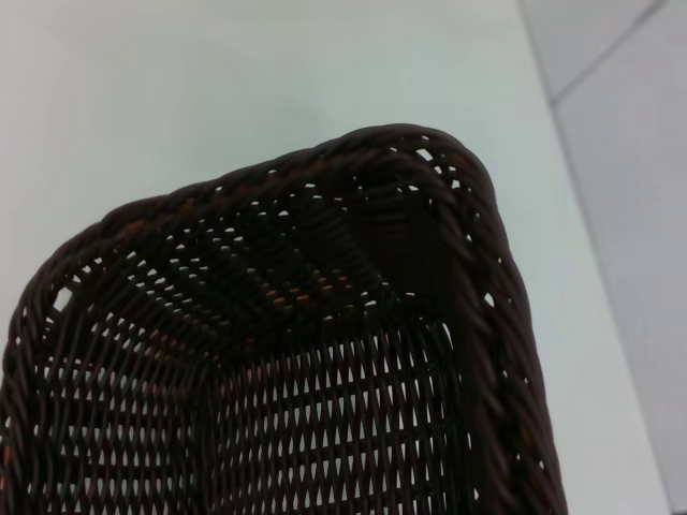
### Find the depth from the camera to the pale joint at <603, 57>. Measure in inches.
23.5 in.

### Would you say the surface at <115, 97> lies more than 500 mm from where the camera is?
Nope.

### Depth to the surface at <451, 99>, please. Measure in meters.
0.568 m.

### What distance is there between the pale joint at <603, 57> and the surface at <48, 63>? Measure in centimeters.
46.3 cm.

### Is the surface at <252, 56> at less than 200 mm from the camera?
Nope.

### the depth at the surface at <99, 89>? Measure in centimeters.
40.8 cm.

